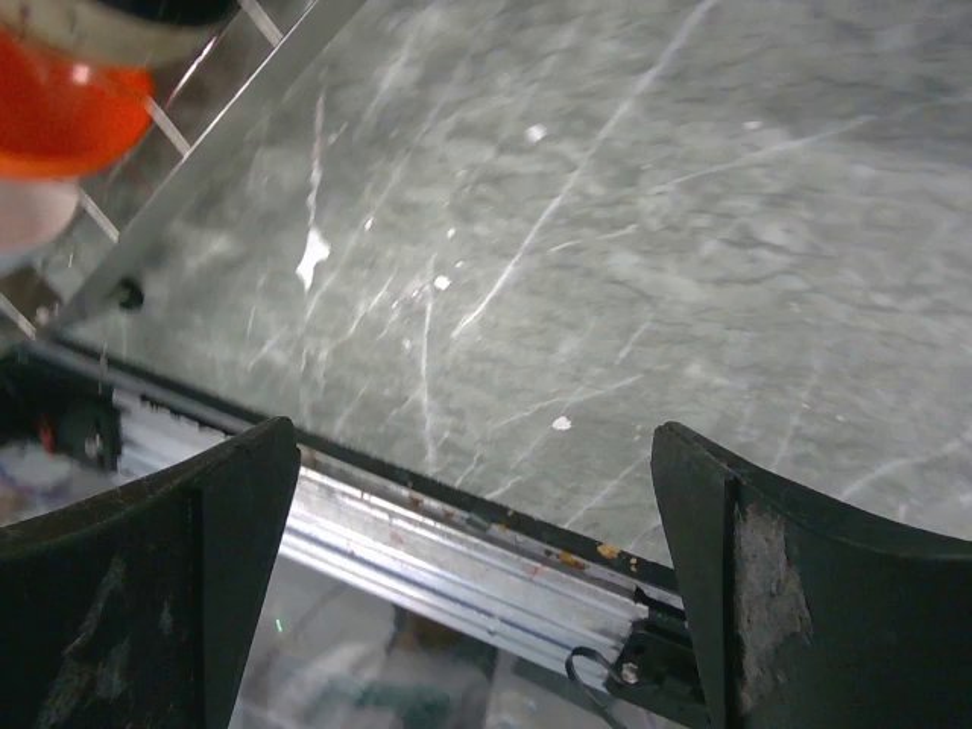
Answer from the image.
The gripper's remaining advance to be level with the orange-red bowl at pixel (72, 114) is 18.6 cm.
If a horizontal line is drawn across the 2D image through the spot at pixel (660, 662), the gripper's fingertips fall above it.
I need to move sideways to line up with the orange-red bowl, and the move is 20.0 cm left.
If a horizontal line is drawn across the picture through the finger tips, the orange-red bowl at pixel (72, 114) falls above it.
